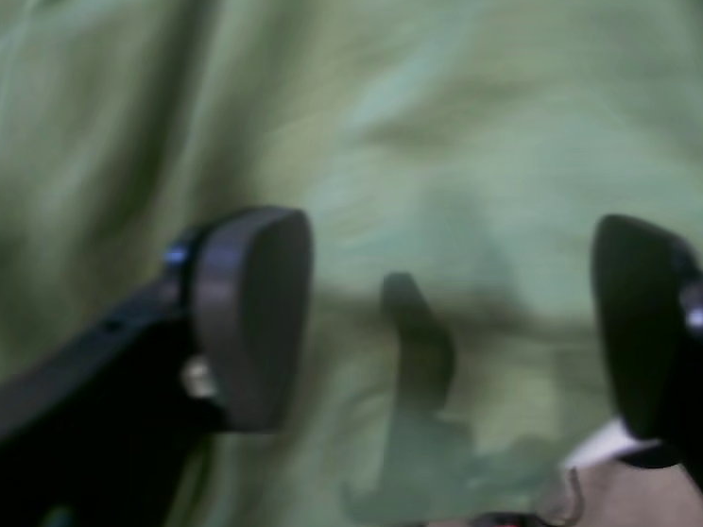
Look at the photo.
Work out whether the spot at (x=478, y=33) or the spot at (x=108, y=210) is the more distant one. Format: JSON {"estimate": "spot at (x=108, y=210)"}
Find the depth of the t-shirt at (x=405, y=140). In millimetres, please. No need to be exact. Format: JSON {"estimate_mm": 202}
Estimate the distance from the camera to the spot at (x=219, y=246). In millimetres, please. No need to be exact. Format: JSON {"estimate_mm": 82}
